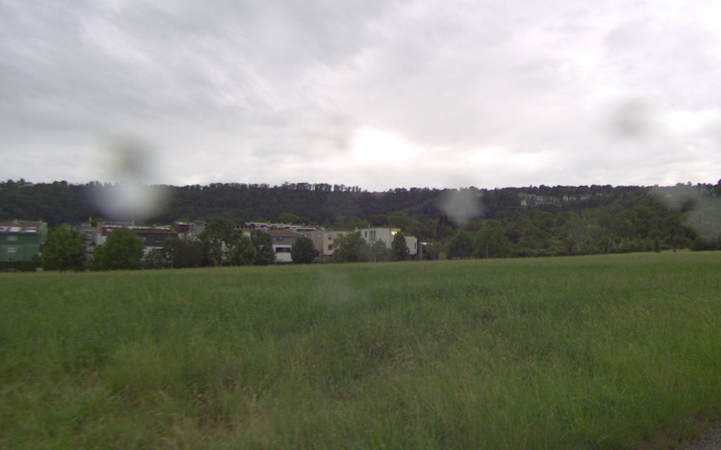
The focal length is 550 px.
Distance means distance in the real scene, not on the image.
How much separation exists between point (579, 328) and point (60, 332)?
6.41 m

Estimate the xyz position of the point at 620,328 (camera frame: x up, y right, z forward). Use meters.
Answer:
(-1.32, 3.44, 6.98)

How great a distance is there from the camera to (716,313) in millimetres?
7917

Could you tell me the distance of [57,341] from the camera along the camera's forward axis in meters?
5.96

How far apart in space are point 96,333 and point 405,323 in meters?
3.63

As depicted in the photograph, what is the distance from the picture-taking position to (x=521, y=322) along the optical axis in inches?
287

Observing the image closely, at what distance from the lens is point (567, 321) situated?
763 centimetres

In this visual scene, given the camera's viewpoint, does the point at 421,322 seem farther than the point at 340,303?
No

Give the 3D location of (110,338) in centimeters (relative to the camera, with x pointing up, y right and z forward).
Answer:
(-125, -282, 646)

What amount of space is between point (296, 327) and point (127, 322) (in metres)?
2.08

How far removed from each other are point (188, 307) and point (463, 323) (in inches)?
174

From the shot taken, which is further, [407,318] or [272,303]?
[272,303]

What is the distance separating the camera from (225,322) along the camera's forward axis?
26.1 ft

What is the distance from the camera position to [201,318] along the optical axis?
7.71 metres

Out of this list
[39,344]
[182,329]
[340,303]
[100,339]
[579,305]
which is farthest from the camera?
[340,303]

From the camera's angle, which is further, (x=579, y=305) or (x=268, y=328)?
(x=579, y=305)

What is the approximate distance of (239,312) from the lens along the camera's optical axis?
26.3ft

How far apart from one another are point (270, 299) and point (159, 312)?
188 centimetres

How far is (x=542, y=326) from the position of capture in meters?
7.18

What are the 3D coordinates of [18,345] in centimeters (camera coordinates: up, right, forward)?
(-117, -342, 580)

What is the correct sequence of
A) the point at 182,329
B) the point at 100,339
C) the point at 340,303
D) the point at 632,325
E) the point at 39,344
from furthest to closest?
the point at 340,303 > the point at 632,325 > the point at 182,329 > the point at 100,339 > the point at 39,344

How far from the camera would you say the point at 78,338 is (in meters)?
5.55

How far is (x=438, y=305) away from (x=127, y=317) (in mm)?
4638
